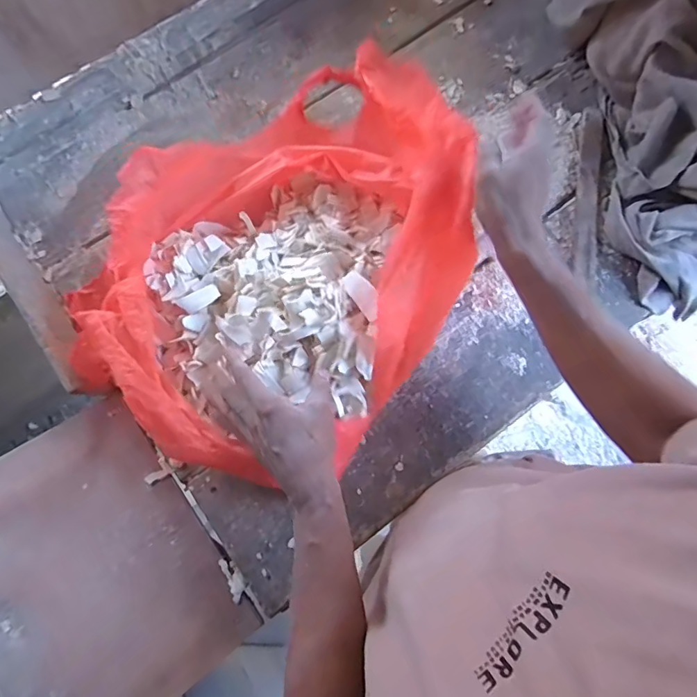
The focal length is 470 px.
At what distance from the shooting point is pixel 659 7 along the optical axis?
55.3 cm

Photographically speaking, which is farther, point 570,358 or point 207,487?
point 207,487

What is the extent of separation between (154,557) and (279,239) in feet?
1.247

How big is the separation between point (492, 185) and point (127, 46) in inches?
24.49

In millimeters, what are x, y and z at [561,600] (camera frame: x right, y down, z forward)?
(109, 130, 244)

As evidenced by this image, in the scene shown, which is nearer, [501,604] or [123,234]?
[501,604]

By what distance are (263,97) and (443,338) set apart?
1.444 ft

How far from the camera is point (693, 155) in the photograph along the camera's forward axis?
0.552 meters

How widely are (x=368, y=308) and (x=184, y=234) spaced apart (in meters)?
0.255

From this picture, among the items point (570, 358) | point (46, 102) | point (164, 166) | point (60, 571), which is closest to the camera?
point (570, 358)

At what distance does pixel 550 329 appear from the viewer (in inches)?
17.22

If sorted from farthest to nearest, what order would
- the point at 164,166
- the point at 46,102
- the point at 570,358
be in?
the point at 46,102, the point at 164,166, the point at 570,358

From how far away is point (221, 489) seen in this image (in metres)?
0.533

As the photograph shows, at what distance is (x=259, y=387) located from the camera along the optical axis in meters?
0.440

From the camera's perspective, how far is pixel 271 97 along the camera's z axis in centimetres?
69.0

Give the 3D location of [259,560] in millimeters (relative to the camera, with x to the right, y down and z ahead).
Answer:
(-95, 226, 505)

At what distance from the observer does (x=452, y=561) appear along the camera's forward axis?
13.86 inches

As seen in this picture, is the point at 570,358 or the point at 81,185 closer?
the point at 570,358

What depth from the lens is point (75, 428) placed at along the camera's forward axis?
54.5 cm

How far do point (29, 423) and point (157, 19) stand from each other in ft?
3.846

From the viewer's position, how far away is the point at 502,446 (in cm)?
135.7

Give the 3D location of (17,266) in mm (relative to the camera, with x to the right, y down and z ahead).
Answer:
(-416, -103, 596)

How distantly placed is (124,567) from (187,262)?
34.1 centimetres
